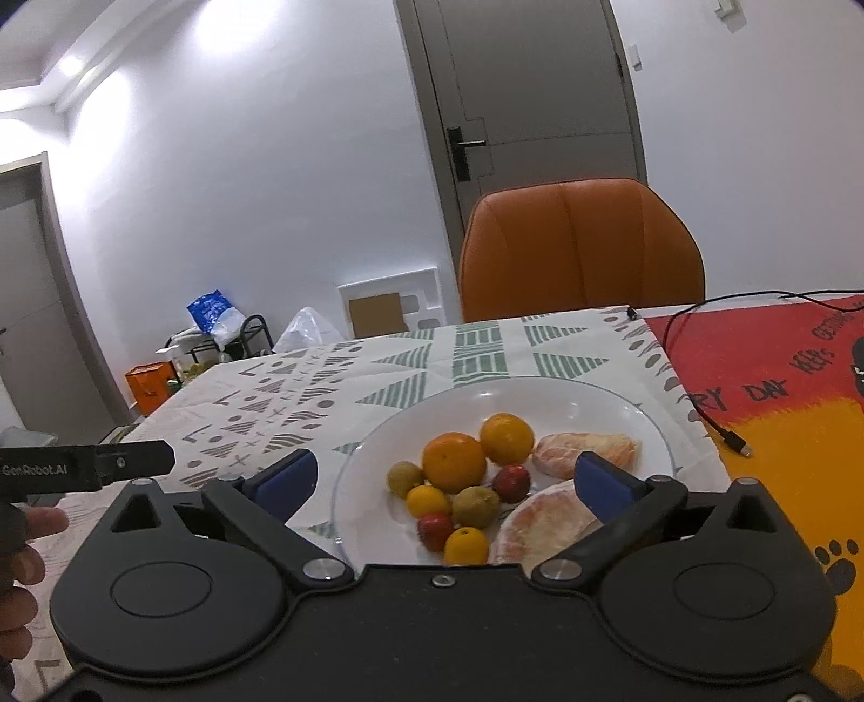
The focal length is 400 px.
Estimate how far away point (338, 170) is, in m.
1.592
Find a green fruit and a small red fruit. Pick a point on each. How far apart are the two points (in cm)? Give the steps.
Green fruit: pixel (475, 505), depth ≈ 22.5 cm
Small red fruit: pixel (511, 484), depth ≈ 23.6 cm
Offset across the image ≈ 2.5 cm
Depth offset = 23.6 - 22.5 = 1.1 cm
Straight-line distance = sqrt(offset across the image^2 + depth offset^2) = sqrt(2.5^2 + 1.1^2) = 2.7 cm
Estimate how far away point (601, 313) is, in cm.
48.9
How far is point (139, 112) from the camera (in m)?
1.464
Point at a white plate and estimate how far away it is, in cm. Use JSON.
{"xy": [376, 530], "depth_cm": 22.7}
